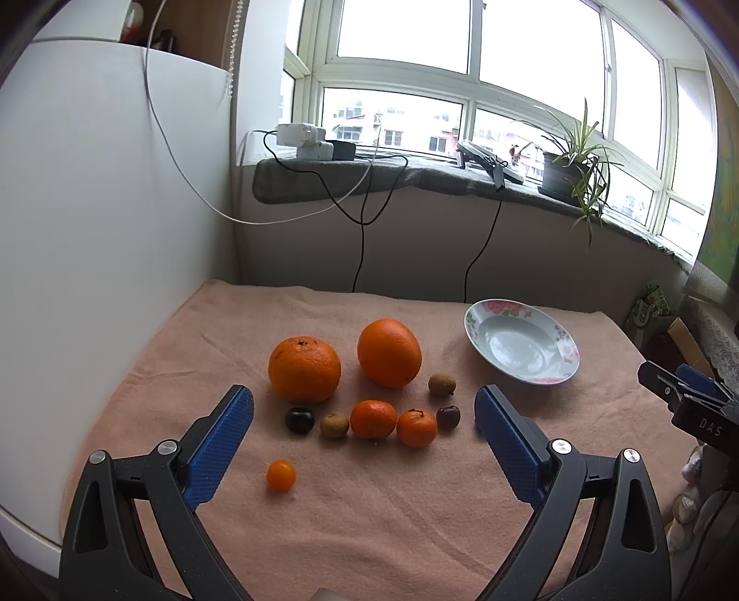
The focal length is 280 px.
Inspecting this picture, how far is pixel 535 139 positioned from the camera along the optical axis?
1042 millimetres

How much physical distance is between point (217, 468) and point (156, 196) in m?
0.359

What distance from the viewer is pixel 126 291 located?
246 millimetres

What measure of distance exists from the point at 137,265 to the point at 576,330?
683 mm

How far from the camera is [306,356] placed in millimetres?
258

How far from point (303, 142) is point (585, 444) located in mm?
649

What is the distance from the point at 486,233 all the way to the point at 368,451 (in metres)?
0.483

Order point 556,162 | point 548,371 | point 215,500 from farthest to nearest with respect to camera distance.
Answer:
point 556,162, point 548,371, point 215,500

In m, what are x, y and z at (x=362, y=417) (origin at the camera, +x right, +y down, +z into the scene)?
(-0.001, 0.093, 0.228)

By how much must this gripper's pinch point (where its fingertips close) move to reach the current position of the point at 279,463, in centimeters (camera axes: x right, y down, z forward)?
(-6.6, 8.6, 5.9)

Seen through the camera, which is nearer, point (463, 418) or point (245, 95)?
point (463, 418)

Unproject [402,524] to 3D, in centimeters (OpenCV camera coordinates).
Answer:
(2.9, 16.6, 17.0)

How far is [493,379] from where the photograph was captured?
312 mm

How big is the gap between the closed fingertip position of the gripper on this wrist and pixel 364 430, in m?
0.119

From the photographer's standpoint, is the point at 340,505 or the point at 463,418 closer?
the point at 340,505

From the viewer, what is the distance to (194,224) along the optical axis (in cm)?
38.6

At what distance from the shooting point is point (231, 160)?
46.4 cm

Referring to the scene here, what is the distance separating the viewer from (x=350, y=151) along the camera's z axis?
1.735 ft

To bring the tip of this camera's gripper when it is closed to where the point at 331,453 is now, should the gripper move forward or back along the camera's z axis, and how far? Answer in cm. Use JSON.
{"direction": "forward", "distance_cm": 9.3}

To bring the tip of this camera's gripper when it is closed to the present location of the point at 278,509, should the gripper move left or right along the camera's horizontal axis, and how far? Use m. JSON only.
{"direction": "left", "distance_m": 0.066}

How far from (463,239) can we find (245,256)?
18.25 inches

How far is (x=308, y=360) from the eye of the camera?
256 mm

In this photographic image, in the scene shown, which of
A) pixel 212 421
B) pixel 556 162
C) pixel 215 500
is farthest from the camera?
pixel 556 162

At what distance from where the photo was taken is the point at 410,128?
110.7cm

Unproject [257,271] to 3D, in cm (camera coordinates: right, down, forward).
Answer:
(-23.7, -7.9, 59.3)

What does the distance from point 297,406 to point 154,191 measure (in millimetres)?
320

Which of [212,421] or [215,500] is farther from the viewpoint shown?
[215,500]
